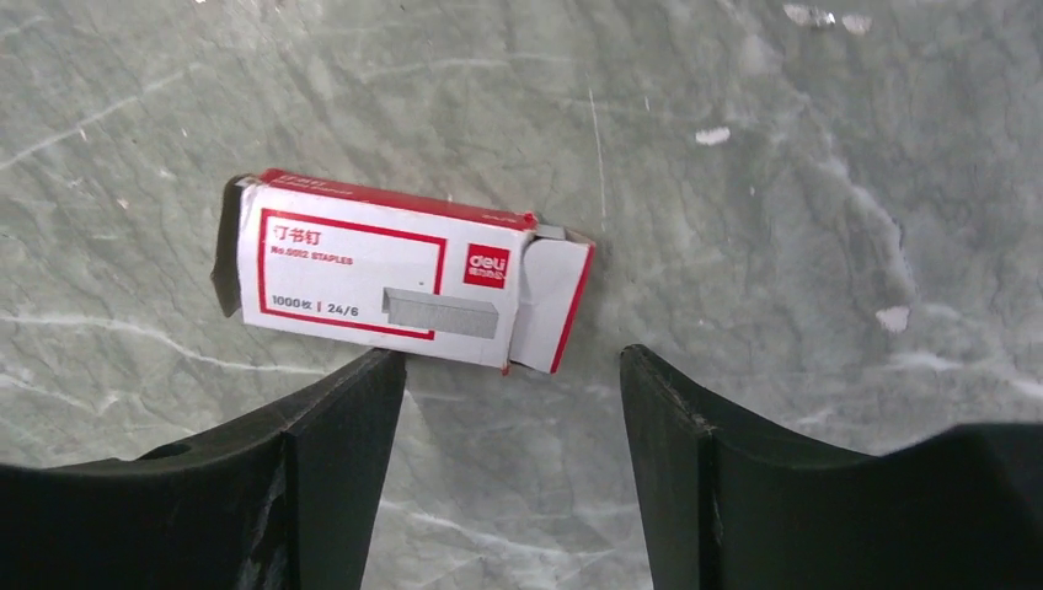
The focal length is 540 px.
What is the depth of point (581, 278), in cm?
12.9
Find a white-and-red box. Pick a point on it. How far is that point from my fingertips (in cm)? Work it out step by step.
Where the fingertips would meet: at (510, 359), depth ≈ 14.9 cm
White-and-red box: at (363, 264), depth ≈ 12.6 cm
Forward = object depth - fingertip depth = 12.6 - 14.9 = -2.3 cm
Right of the fingertips ≈ -3.4 cm
Down from the fingertips ≈ -2.5 cm
Distance = sqrt(forward^2 + right^2 + down^2) = sqrt((-2.3)^2 + (-3.4)^2 + (-2.5)^2) = 4.8 cm
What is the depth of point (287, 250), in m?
0.124
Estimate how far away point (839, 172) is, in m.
0.133
